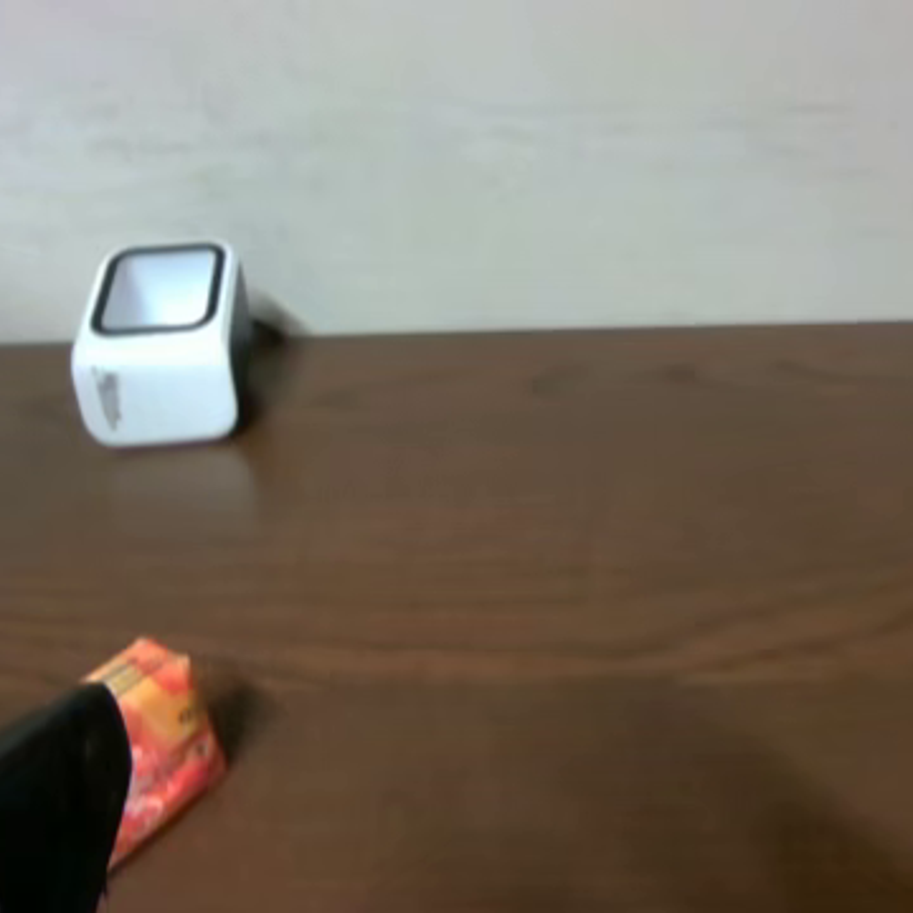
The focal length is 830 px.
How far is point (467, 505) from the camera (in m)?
0.412
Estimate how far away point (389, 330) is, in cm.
59.2
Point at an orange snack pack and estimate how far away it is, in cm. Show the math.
Position in the image: (145, 675)
Endpoints: (146, 639), (168, 820)
Size in pixels = sqrt((168 - 146)**2 + (820 - 639)**2) = 182 px
Physical size ~ 5.8 cm
Depth = focal length * physical size / size in pixels = 830 * 5.8 / 182 = 26.5 cm
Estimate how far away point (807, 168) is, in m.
0.530
